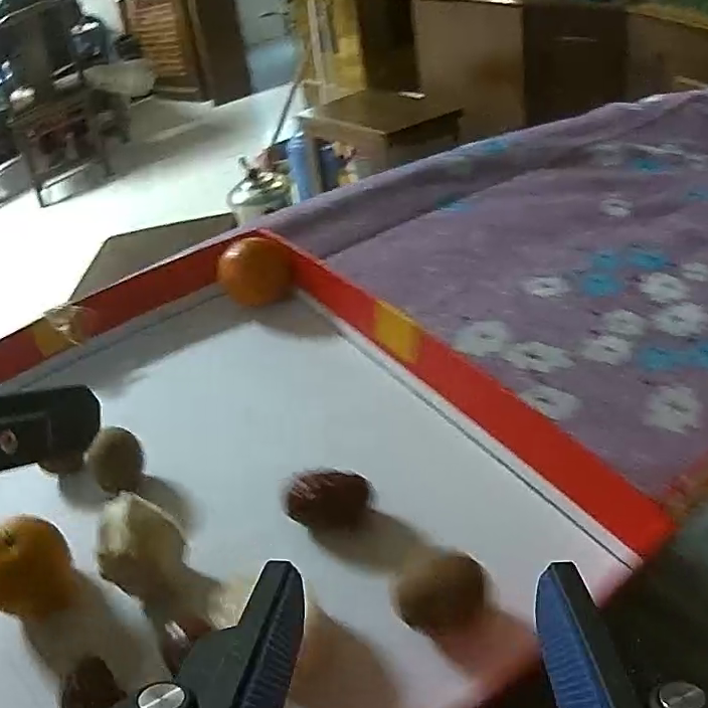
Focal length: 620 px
1. Numbering them 1 and 2 from the right in this photo, which gets number 1, the brown round fruit near x=440, y=590 or the orange near x=21, y=563?
The brown round fruit
2. Pushing the orange near x=21, y=563 over toward the brown round fruit near x=440, y=590: right or left, camera view?
Right
